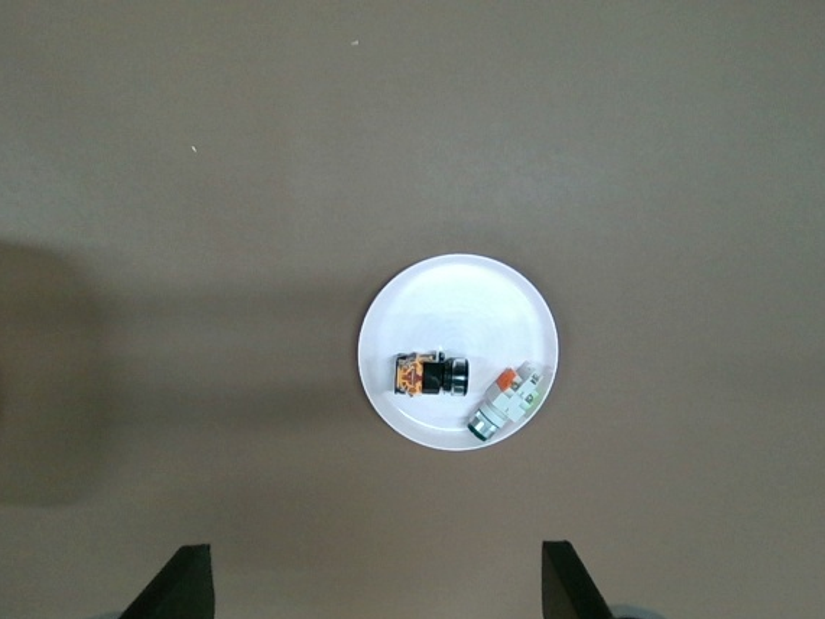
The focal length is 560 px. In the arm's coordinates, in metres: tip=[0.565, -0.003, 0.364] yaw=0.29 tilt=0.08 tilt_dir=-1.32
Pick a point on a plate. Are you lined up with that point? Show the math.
Plate: at (460, 304)
Spot straight below the gripper: (399, 337)
Offset right in the image: about 0.057 m
Offset up in the image: about 0.031 m
Image right, in the arm's axes = (cos(yaw), sin(yaw)) = (cos(0.29), sin(0.29)) = (0.958, 0.286)
Image up, in the arm's axes = (-sin(yaw), cos(yaw)) = (-0.286, 0.958)
Move = offset right * image right + offset up * image up = 0.057 * (0.958, 0.286) + 0.031 * (-0.286, 0.958) = (0.046, 0.046) m
New position = tip + move = (0.565, -0.003) + (0.046, 0.046) = (0.611, 0.043) m
Length of the move = sqrt(0.046^2 + 0.046^2) = 0.065 m
Lined up (within 0.02 m)? 0.065 >= 0.02, so no
